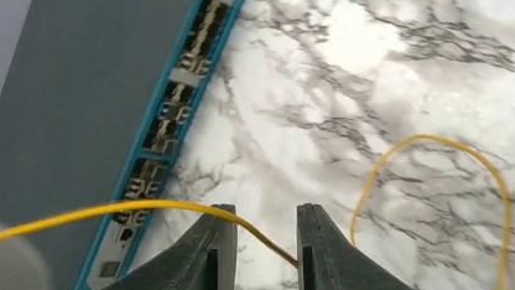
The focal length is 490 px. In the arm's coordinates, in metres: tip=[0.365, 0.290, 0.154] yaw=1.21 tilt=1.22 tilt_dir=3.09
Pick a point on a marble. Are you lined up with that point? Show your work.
Marble: at (483, 0)
Spot straight below the gripper: (444, 237)
Error right in the image ≈ 0.035 m
Error up in the image ≈ 0.120 m
Image right, in the arm's axes = (cos(yaw), sin(yaw)) = (cos(1.21), sin(1.21)) = (0.353, 0.936)
Image up, in the arm's axes = (-sin(yaw), cos(yaw)) = (-0.936, 0.353)
Move = error right * image right + error up * image up = 0.035 * (0.353, 0.936) + 0.120 * (-0.936, 0.353) = (-0.100, 0.075) m
Goal = tip + move = (0.365, 0.290) + (-0.100, 0.075) = (0.265, 0.365) m
Length of the move = sqrt((-0.100)^2 + 0.075^2) = 0.125 m
Lined up (within 0.02 m)? 0.125 >= 0.02, so no
